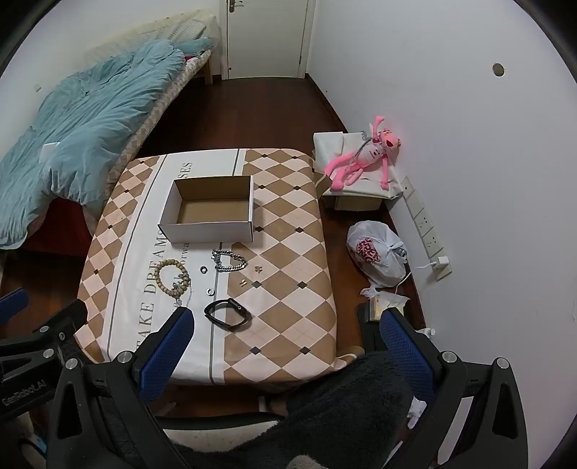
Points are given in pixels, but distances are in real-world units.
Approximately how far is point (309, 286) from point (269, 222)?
0.162m

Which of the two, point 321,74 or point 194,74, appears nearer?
point 194,74

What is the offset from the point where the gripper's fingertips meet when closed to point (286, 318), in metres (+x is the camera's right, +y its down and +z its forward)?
(-0.001, 0.092, 0.248)

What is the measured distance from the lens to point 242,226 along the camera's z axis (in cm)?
39.6

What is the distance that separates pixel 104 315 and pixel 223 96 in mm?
2037

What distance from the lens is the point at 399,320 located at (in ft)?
0.300

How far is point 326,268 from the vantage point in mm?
432

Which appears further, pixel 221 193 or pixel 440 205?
pixel 440 205

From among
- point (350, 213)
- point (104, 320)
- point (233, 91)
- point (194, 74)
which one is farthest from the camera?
point (233, 91)

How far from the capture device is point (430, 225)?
71.0 centimetres

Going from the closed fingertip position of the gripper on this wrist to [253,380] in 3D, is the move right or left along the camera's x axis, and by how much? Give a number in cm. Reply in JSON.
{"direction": "left", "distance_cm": 5.7}

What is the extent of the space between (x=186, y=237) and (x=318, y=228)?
0.902 ft

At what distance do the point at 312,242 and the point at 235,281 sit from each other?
6.82 inches

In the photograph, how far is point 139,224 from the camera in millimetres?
442

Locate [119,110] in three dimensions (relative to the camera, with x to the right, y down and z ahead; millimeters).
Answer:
(-618, -497, 528)

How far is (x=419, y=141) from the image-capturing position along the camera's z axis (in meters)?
0.685

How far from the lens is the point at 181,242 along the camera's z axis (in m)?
0.431

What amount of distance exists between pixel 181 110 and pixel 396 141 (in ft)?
5.687

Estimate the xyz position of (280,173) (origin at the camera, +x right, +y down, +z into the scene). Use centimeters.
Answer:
(-1.7, -18.3, 54.9)

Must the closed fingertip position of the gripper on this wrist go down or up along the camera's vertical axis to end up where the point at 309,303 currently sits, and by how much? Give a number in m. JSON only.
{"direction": "down", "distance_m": 0.069}

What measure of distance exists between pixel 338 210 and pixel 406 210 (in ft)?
1.106

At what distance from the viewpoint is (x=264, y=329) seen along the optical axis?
0.363m

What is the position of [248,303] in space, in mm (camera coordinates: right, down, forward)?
(-68, 103, 384)

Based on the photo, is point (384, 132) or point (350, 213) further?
point (350, 213)

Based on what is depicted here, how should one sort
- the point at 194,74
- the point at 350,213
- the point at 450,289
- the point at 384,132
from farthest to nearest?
the point at 194,74 → the point at 350,213 → the point at 384,132 → the point at 450,289

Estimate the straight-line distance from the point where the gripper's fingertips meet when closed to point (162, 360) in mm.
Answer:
78

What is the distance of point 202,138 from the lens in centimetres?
131.4
